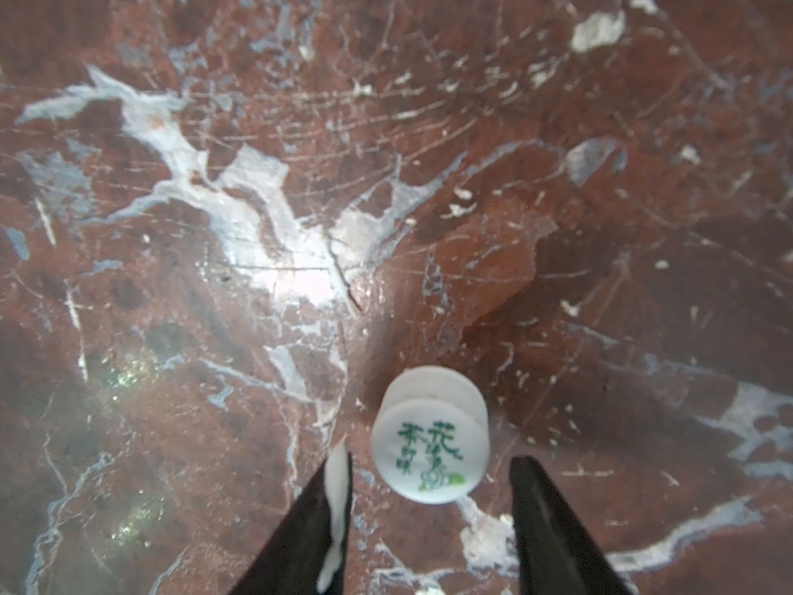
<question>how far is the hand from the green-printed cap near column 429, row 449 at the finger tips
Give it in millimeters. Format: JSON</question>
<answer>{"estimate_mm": 6}</answer>
